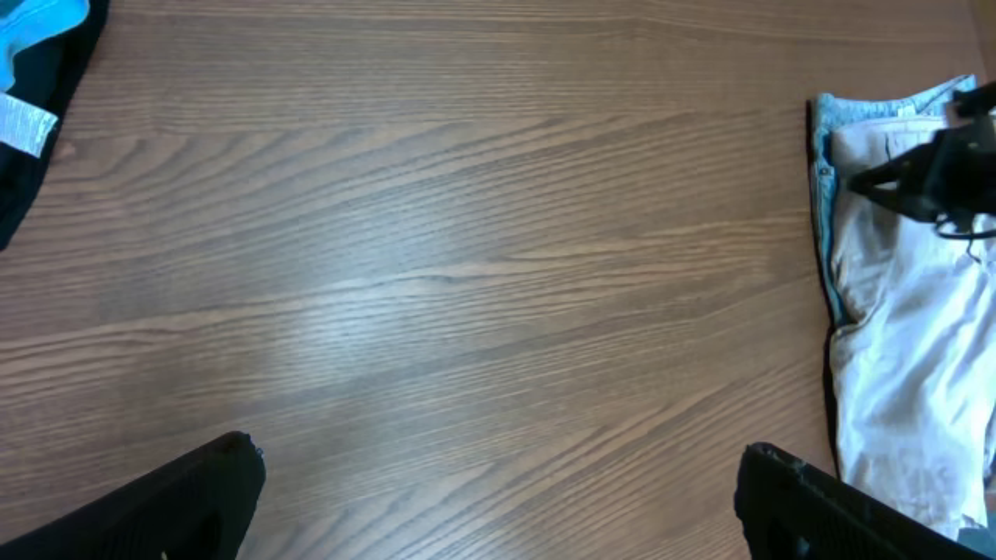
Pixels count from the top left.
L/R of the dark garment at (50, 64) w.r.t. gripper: Left
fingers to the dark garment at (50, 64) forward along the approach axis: 0.25 m
